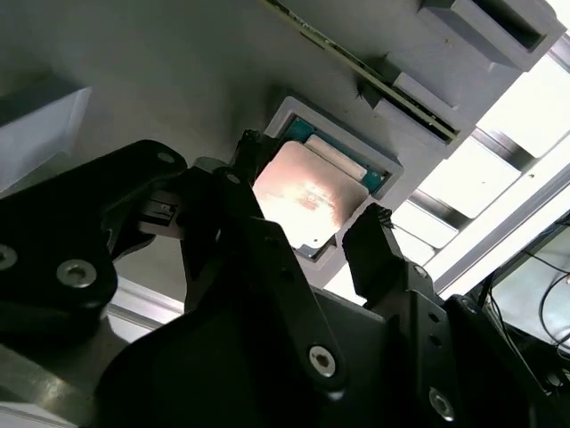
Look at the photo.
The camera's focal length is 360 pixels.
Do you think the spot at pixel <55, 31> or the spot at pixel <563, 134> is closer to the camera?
The spot at pixel <55, 31>.

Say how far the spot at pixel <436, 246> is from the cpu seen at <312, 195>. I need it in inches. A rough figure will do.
3 inches.

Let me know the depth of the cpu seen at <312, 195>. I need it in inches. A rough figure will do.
6 inches.

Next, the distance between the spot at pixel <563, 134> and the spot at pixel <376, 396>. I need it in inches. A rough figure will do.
6 inches.

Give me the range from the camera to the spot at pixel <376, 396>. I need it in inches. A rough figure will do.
3 inches.

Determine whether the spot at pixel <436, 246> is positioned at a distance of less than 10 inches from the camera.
Yes.

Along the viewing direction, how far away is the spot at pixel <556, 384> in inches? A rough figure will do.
62 inches.

